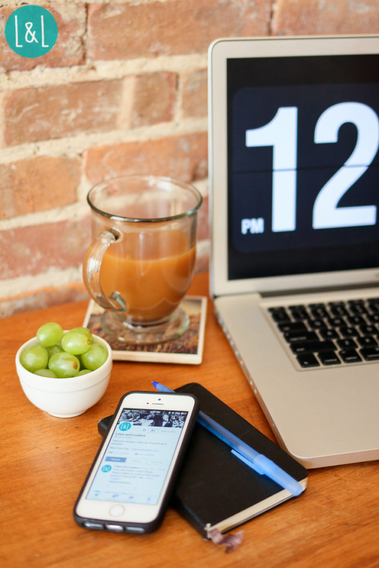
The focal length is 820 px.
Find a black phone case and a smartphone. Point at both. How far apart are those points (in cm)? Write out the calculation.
Black phone case: pixel (168, 491), depth ≈ 52.9 cm
Smartphone: pixel (137, 463), depth ≈ 54.9 cm
Gap in the image plane ≈ 2.5 cm
Depth gap = 54.9 - 52.9 = 2.0 cm
Distance = sqrt(gap in the image plane^2 + depth gap^2) = sqrt(2.5^2 + 2.0^2) = 3.2 cm
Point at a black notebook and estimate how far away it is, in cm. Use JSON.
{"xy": [223, 471], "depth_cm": 55.5}
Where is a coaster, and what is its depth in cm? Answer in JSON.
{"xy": [163, 349], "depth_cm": 70.1}
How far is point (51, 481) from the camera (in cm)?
56.4
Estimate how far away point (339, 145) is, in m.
0.733
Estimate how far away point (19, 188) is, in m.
0.747
